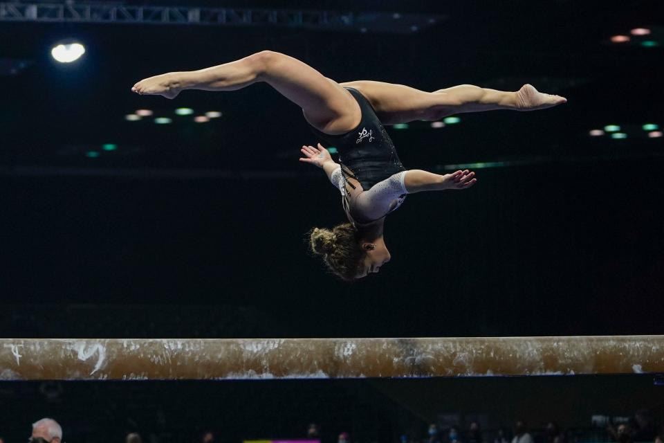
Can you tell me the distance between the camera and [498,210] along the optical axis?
29.3m

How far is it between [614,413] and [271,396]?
6.64 m

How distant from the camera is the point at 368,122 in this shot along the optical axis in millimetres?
8133

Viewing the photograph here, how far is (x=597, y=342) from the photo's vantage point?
7.93 meters

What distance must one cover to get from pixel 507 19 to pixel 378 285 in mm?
12658

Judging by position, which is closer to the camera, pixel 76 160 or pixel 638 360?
pixel 638 360

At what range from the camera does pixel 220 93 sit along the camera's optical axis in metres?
22.8

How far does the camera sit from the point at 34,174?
30406 millimetres

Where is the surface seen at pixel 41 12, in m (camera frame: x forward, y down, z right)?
(19.08, -2.43, -3.38)

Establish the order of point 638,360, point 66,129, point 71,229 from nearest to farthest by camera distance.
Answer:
1. point 638,360
2. point 66,129
3. point 71,229

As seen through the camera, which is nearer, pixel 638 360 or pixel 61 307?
pixel 638 360

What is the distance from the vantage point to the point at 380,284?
3028 cm

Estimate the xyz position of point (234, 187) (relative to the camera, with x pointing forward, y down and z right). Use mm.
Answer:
(31734, -649, -1881)

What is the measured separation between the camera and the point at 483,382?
27.9 m

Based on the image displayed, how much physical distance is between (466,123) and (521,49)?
5639 mm

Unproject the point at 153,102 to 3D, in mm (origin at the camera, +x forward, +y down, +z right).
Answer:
(23344, -1699, -2536)

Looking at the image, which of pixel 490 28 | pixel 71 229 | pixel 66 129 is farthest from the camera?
pixel 71 229

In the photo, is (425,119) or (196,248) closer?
(425,119)

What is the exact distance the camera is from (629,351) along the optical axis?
26.0 feet

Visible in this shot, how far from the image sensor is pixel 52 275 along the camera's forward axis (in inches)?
1179

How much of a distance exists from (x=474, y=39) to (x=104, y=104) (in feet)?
21.7

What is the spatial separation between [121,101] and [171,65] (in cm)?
303

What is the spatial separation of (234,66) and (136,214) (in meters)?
23.6
